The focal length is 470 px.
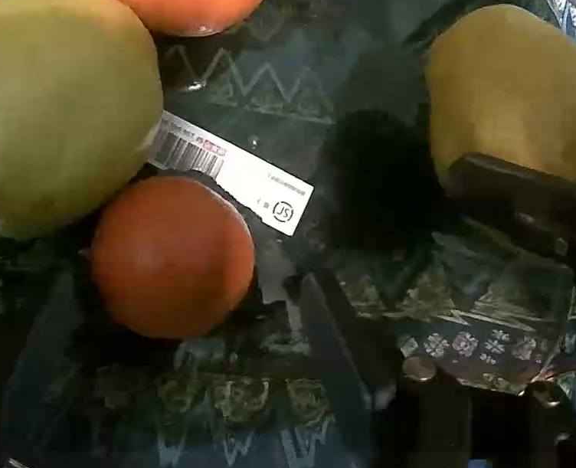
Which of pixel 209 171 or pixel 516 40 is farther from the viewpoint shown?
pixel 209 171

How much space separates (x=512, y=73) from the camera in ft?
0.369

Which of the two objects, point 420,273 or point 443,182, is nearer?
point 443,182

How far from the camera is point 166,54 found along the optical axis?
0.162 meters

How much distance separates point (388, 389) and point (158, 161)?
0.114m

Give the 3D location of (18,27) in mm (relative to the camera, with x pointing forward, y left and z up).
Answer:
(92, 64, 49)

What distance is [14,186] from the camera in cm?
9.5

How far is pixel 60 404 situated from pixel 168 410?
36 millimetres

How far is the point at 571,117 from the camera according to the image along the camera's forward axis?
10.8cm

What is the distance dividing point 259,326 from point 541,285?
0.392ft

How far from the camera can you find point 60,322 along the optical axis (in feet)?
0.311

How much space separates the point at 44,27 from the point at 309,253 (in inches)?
4.63

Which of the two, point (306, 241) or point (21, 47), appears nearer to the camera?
point (21, 47)

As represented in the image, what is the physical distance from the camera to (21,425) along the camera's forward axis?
0.073m

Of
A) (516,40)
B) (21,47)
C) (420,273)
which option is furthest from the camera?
(420,273)

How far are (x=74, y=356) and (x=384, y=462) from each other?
4.28 inches

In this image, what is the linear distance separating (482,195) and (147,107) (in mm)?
93

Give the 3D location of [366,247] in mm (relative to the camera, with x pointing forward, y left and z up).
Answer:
(181, -31, -6)

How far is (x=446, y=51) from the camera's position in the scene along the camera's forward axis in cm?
12.7

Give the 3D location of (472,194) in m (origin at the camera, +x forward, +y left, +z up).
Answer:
(0.118, -0.049, 0.008)

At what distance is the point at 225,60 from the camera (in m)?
0.168

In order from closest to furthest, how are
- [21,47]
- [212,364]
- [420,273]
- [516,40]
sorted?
[21,47]
[516,40]
[212,364]
[420,273]

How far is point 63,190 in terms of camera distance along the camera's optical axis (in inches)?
4.09
